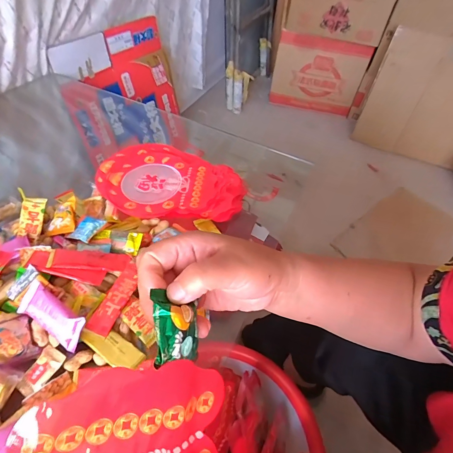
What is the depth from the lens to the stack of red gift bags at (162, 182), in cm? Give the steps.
Edges: (94, 180), (246, 187)
True size across the line of sight ≈ 29.7 cm
Apparent size = √((246 − 94)² + (187 − 180)²) = 152 px
Focal length ≈ 300 px
Depth = focal length × true size ÷ apparent size = 300 × 29.7 ÷ 152 = 58.6 cm
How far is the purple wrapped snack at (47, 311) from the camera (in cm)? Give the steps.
Edges: (24, 295), (79, 338)
True size across the line of sight ≈ 9.0 cm
Apparent size = √((79 − 24)² + (338 − 295)²) = 70 px
Depth = focal length × true size ÷ apparent size = 300 × 9.0 ÷ 70 = 38.6 cm
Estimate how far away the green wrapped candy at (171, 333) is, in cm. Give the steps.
Edges: (154, 289), (158, 367)
True size across the line of sight ≈ 5.3 cm
Apparent size = √((158 − 154)² + (367 − 289)²) = 78 px
Depth = focal length × true size ÷ apparent size = 300 × 5.3 ÷ 78 = 20.4 cm
